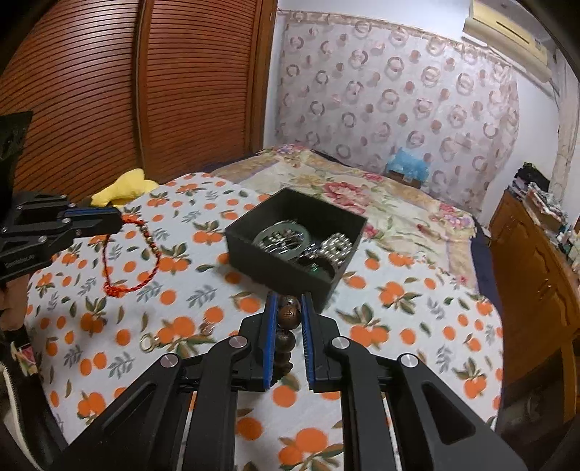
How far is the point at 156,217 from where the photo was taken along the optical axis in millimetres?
337

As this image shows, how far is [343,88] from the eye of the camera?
1617 millimetres

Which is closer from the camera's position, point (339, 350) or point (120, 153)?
point (339, 350)

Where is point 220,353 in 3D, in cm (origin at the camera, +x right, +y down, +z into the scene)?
(-2.4, 3.9, 7.1)

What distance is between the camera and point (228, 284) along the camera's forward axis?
0.252m

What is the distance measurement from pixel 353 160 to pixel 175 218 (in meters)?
1.978

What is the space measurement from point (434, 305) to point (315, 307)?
168 millimetres

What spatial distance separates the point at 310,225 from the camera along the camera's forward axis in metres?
0.326

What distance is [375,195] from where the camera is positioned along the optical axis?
1125 mm

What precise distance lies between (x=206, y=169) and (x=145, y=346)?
3.242 feet

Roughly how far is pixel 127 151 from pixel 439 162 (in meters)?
2.196

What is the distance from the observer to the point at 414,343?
0.205 metres

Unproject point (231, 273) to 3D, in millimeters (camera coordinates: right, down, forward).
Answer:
(-70, 35, 264)

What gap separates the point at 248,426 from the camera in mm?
138

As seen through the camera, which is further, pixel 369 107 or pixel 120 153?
pixel 369 107

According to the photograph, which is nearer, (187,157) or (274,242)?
(274,242)

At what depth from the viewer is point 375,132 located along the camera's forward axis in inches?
67.79
